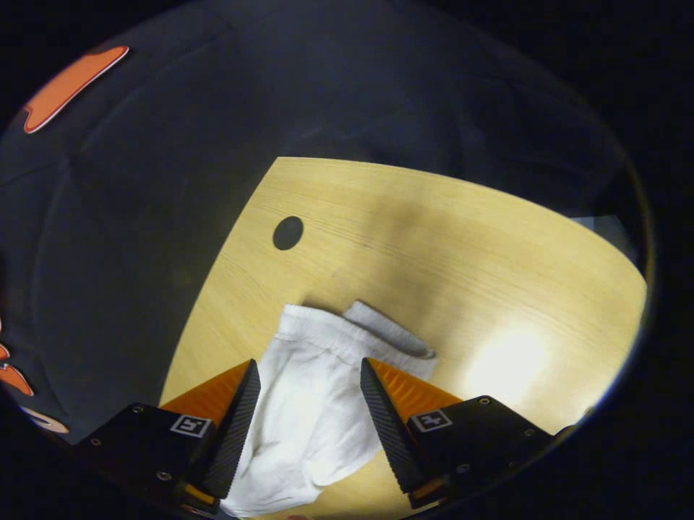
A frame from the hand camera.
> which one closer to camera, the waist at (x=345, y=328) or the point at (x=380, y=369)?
point at (x=380, y=369)
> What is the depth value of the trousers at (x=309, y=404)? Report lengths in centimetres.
24.0
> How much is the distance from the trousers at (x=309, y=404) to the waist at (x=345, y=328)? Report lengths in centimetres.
12.7
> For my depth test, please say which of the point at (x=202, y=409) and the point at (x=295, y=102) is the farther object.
point at (x=295, y=102)
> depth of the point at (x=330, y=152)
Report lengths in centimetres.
53.1
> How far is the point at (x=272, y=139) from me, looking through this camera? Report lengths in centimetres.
39.9
